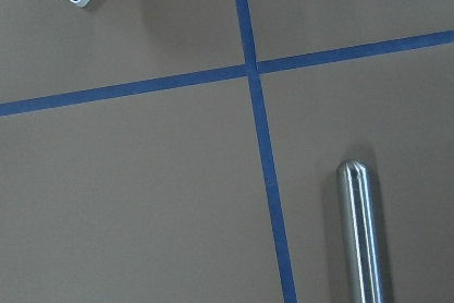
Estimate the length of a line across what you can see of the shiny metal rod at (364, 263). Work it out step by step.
True span ≈ 2.2 cm
Edges: (349, 266), (379, 262)
Span in the image = √((379 - 349)² + (266 - 262)²) = 30 px
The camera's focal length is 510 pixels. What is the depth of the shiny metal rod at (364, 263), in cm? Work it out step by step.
Depth = focal length · true span / span in the image = 510 · 2.2 / 30 = 37.4 cm
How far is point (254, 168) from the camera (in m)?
0.399
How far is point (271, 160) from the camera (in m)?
0.398
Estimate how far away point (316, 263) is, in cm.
39.4
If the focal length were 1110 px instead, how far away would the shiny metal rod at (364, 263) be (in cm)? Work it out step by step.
Depth = focal length · true span / span in the image = 1110 · 2.2 / 30 = 81.4 cm
